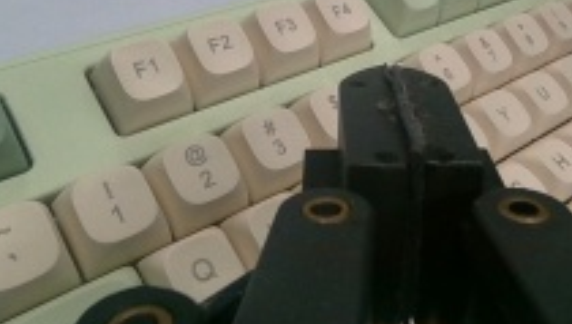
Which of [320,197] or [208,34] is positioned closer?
[320,197]

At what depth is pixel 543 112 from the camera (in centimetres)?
16.5

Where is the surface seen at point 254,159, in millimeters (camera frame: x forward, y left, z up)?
(131, 7, 1)

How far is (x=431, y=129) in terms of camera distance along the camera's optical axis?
7.9 cm

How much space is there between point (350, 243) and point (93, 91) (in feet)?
0.306

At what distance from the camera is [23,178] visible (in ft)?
0.404

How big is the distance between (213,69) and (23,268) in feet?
0.189

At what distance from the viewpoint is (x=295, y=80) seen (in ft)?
0.499

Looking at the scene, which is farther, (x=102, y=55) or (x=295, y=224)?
(x=102, y=55)

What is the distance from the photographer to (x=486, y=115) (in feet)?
0.519

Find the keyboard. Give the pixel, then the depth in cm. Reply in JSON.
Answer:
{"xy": [156, 74], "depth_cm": 13.3}

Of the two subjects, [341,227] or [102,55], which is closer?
[341,227]

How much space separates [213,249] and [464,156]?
0.061m

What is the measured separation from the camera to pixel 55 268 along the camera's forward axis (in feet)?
0.361

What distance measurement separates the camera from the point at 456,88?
15.8cm

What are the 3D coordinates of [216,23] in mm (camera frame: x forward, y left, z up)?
(143, 17, 34)

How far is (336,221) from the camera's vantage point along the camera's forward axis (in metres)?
0.070

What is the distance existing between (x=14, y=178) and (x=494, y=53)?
0.130 metres
